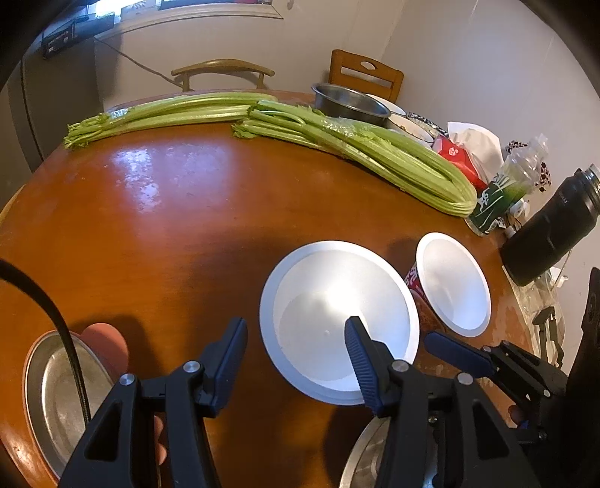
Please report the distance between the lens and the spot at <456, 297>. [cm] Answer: 21.1
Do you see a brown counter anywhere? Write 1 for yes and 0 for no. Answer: 1
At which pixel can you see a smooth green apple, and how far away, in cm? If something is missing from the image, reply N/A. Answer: N/A
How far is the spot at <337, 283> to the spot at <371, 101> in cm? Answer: 44.7
